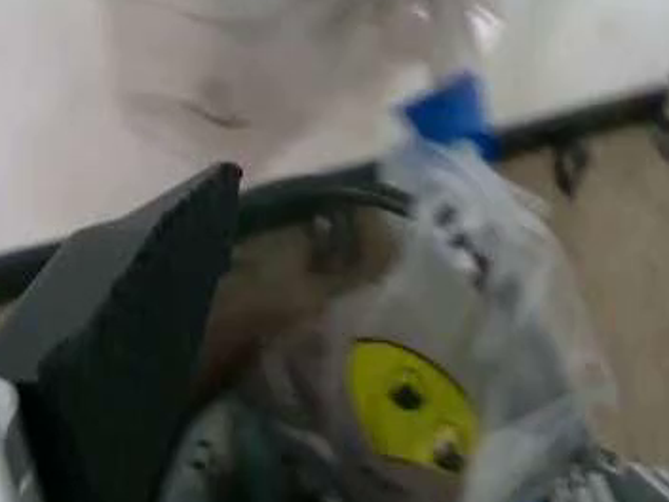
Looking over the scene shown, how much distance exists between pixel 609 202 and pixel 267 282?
43.5cm

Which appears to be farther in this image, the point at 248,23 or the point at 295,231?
the point at 295,231

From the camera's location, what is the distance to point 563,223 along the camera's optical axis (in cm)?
72.7

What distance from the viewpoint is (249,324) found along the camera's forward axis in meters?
0.628

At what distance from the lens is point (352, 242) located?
26.45 inches

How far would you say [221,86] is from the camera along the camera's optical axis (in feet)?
1.216

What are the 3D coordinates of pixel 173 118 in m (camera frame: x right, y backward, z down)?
(-0.096, -0.394, -0.062)

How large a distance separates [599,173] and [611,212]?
4.5 cm

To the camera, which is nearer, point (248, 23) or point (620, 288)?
point (248, 23)

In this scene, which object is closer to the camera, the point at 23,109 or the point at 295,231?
the point at 23,109

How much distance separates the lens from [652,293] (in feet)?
2.302

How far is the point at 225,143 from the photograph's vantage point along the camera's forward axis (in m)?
0.395

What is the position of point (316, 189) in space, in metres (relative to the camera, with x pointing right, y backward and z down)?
(-0.016, -0.650, -0.049)

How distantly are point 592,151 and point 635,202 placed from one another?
0.249 feet

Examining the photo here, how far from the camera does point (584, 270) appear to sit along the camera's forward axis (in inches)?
27.71

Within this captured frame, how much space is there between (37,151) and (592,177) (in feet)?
2.013

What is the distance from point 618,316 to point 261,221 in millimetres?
411

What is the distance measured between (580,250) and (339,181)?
0.989 ft

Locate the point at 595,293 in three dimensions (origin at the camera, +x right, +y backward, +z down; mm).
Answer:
(307, -692, 39)

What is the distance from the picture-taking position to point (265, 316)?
0.632 m

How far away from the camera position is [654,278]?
710 mm
